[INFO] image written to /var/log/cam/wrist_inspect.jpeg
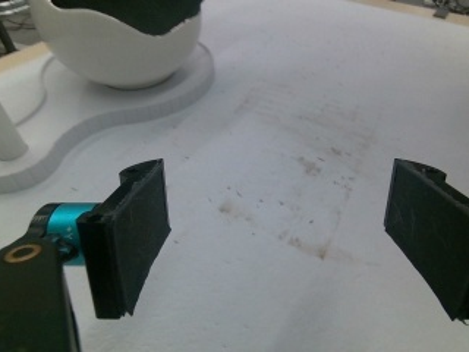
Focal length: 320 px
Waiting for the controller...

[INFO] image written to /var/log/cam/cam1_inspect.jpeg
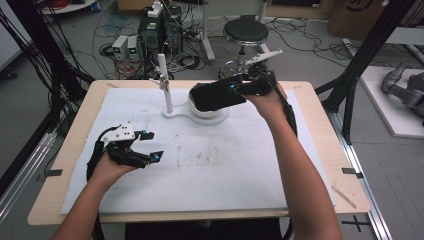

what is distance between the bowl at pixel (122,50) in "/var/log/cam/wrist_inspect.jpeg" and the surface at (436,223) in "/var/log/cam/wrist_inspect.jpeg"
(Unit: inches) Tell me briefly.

Roughly 9.4 inches in a straight line.

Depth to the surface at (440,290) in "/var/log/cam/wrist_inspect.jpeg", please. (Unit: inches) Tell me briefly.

3.1 inches or so.

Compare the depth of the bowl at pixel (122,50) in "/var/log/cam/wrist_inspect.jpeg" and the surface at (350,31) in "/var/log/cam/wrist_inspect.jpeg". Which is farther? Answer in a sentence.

The farther one is the surface at (350,31) in "/var/log/cam/wrist_inspect.jpeg".

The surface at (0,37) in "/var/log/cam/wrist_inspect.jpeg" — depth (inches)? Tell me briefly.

About 39.7 inches.

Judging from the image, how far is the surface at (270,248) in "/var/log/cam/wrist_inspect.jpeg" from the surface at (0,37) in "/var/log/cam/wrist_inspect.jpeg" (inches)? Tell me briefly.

~47.2 inches

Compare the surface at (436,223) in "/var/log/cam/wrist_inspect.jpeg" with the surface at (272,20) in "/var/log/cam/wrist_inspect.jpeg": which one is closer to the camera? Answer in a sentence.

That would be the surface at (436,223) in "/var/log/cam/wrist_inspect.jpeg".

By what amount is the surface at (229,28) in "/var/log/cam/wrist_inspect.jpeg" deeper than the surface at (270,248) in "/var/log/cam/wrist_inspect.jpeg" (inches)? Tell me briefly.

Something like 9.1 inches.

